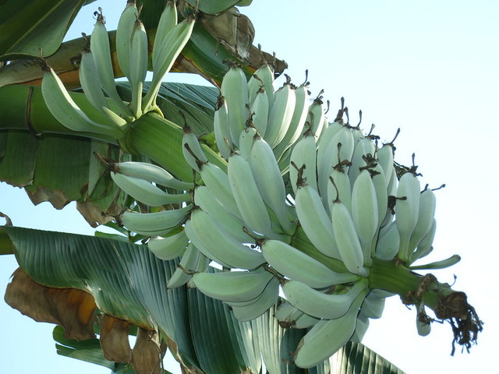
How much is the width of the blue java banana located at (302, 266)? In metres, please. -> Approx. 0.035 m.
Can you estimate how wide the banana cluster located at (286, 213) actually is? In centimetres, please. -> Approx. 31.6 cm.
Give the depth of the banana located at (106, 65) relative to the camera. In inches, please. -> Approx. 57.0 in.
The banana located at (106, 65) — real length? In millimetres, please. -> Approx. 178 mm.
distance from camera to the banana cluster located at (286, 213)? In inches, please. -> Approx. 49.8 in.
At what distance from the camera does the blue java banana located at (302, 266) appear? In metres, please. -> Approx. 1.166 m.
